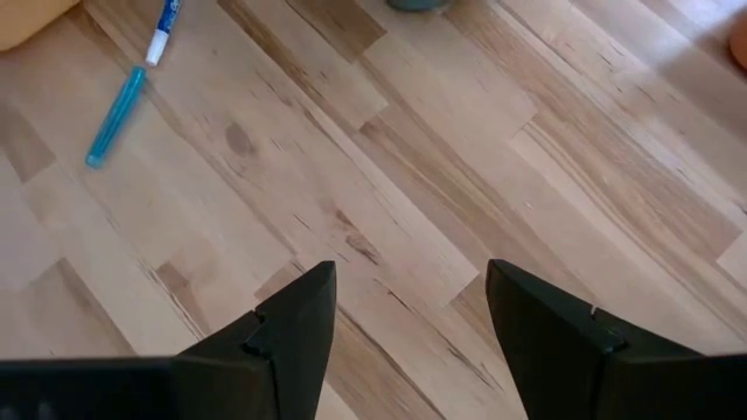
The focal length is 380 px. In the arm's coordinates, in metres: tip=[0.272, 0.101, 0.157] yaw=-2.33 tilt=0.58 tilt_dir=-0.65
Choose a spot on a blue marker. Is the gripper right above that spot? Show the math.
Blue marker: pixel (165, 28)
Going straight down, the gripper lands at: (411, 285)
Offset right in the image ≈ -0.205 m
Offset up in the image ≈ 0.211 m
Image right, in the arm's axes = (cos(yaw), sin(yaw)) = (cos(-2.33), sin(-2.33)) = (-0.688, -0.725)
Image up, in the arm's axes = (-sin(yaw), cos(yaw)) = (0.725, -0.688)
Move = offset right × image right + offset up × image up = -0.205 × (-0.688, -0.725) + 0.211 × (0.725, -0.688) = (0.294, 0.003) m
Goal = tip + move = (0.272, 0.101) + (0.294, 0.003) = (0.566, 0.104) m
Distance to move = √(0.294² + 0.003²) = 0.294 m
Lined up (within 0.02 m)? 0.294 ≥ 0.02, so no
